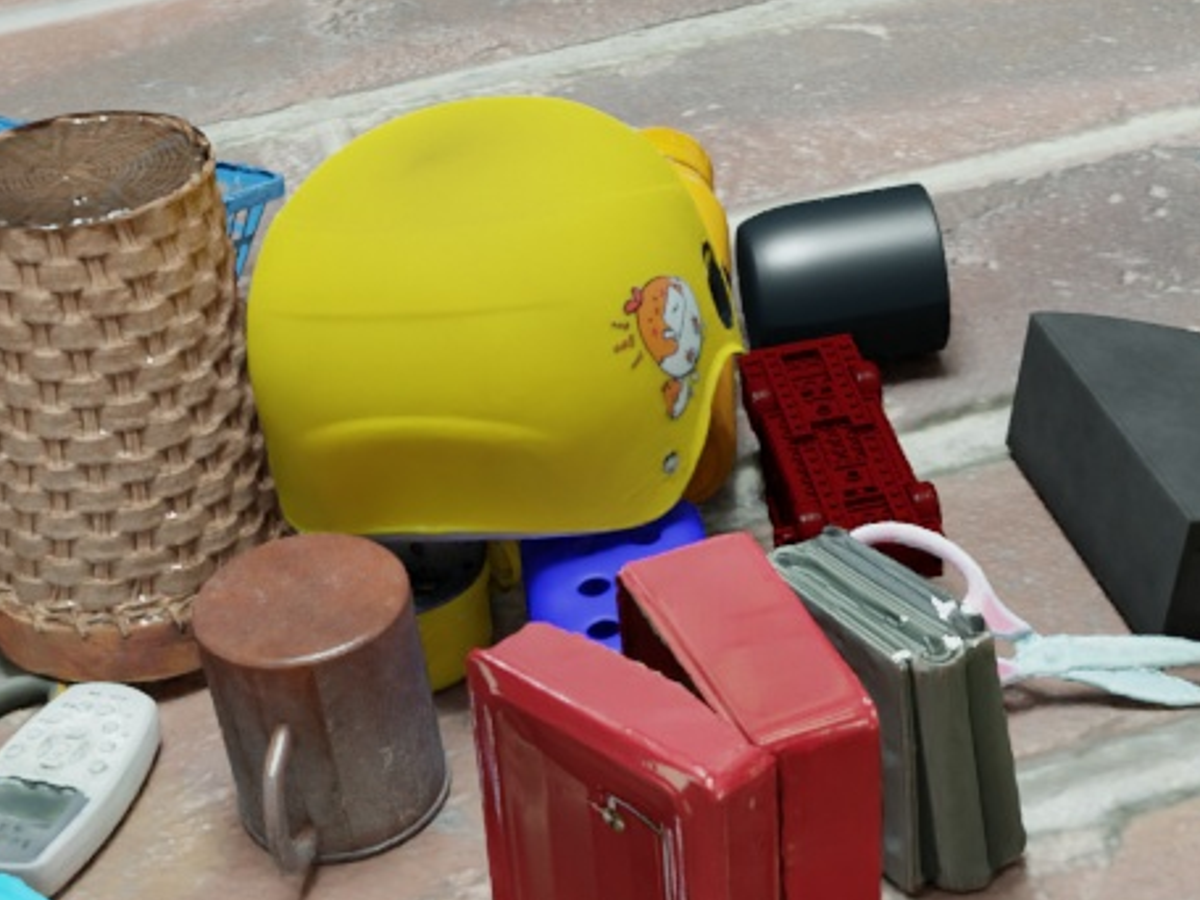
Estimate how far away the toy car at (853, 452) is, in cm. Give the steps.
Opposite edges: (816, 338), (858, 527)
Real size: about 8.8 cm
Size in pixels = sqrt((858 - 816)^2 + (527 - 338)^2) = 194 px
Focal length: about 2410 px
Distance = focal length * real size / size in pixels = 2410 * 8.8 / 194 = 109.3 cm
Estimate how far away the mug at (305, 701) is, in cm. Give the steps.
Opposite edges: (283, 537), (363, 858)
Real size: about 13.2 cm
Size in pixels = sqrt((363 - 283)^2 + (858 - 537)^2) = 331 px
Distance = focal length * real size / size in pixels = 2410 * 13.2 / 331 = 96.1 cm
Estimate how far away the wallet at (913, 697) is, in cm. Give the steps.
Opposite edges: (839, 527), (969, 893)
Real size: about 14.7 cm
Size in pixels = sqrt((969 - 839)^2 + (893 - 527)^2) = 388 px
Distance = focal length * real size / size in pixels = 2410 * 14.7 / 388 = 91.3 cm
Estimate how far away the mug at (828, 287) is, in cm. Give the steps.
Opposite edges: (733, 271), (948, 271)
Real size: about 10.9 cm
Size in pixels = 948 - 733 = 215 px
Distance = focal length * real size / size in pixels = 2410 * 10.9 / 215 = 122.2 cm
